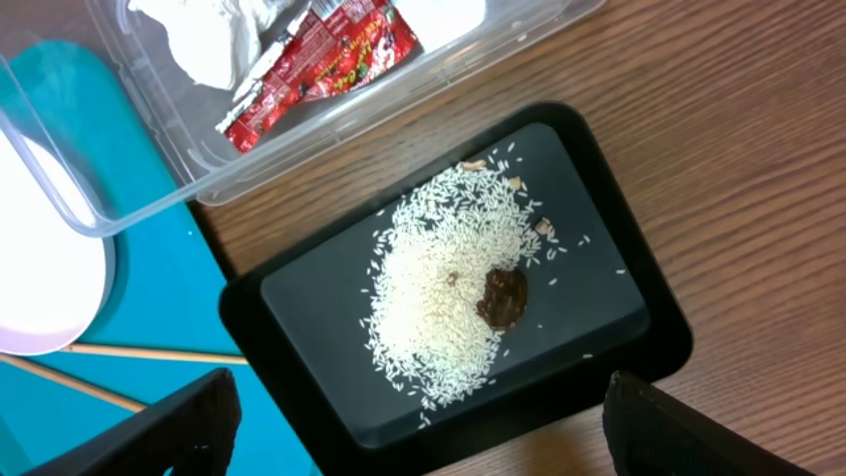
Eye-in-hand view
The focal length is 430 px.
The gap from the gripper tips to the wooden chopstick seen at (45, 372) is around 0.44 m.
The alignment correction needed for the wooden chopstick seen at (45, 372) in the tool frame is 0.33 m left and 0.19 m down.
